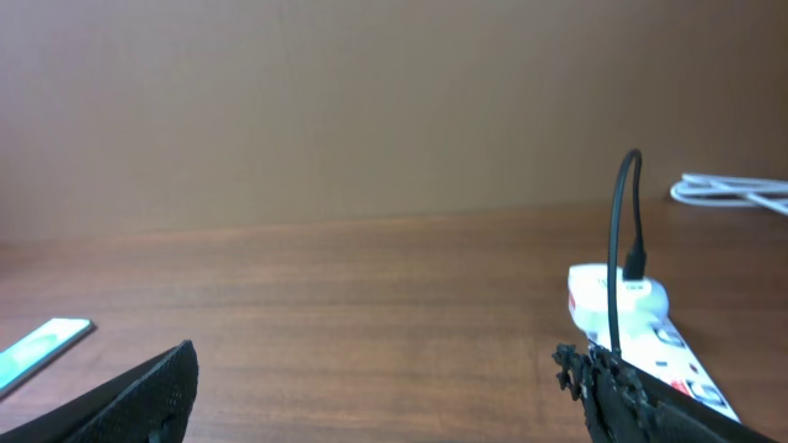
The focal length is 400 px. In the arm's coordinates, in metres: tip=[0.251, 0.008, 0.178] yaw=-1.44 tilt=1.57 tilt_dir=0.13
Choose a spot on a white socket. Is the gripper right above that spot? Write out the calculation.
White socket: pixel (628, 314)
Where the gripper would land: below the image
Error right in the image ≈ 0.168 m
Error up in the image ≈ 0.181 m
Image right, in the arm's axes = (cos(yaw), sin(yaw)) = (cos(-1.44), sin(-1.44)) = (0.130, -0.991)
Image up, in the arm's axes = (-sin(yaw), cos(yaw)) = (0.991, 0.130)
Move = error right × image right + error up × image up = 0.168 × (0.130, -0.991) + 0.181 × (0.991, 0.130) = (0.201, -0.143) m
Goal = tip + move = (0.251, 0.008) + (0.201, -0.143) = (0.452, -0.135) m
Distance to move = √(0.201² + (-0.143)²) = 0.247 m
Lined up (within 0.02 m)? 0.247 ≥ 0.02, so no
